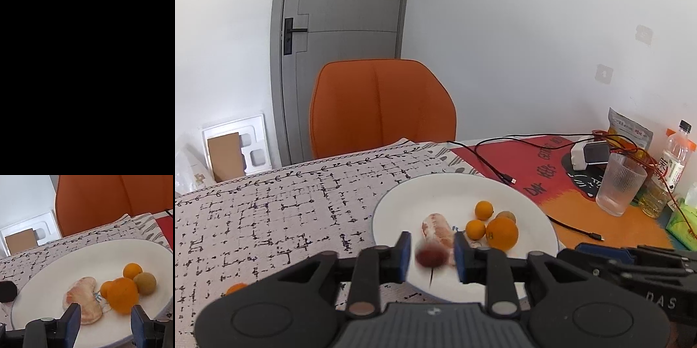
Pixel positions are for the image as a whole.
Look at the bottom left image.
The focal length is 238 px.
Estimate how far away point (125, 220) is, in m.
0.517
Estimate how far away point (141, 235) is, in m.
0.417
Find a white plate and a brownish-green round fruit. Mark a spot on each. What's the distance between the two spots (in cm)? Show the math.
White plate: at (162, 249), depth ≈ 29.0 cm
Brownish-green round fruit: at (145, 283), depth ≈ 26.8 cm
Difference in the image plane ≈ 4.6 cm
Depth difference = 29.0 - 26.8 = 2.2 cm
Total distance = sqrt(difference in the image plane^2 + depth difference^2) = sqrt(4.6^2 + 2.2^2) = 5.1 cm
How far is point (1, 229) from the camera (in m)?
1.730
